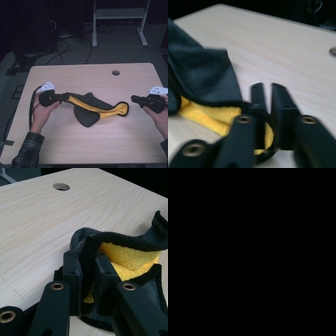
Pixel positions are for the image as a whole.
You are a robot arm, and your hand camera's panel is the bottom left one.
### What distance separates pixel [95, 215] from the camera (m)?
Maybe 0.364 m.

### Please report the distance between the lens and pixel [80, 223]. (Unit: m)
Somewhere near 0.330 m.

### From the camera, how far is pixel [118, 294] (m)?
Its depth is about 0.068 m.

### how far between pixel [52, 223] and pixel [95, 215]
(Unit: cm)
About 11.1 cm, straight-line.

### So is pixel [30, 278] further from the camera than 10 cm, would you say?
Yep.

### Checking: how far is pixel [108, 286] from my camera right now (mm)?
The depth is 77 mm.

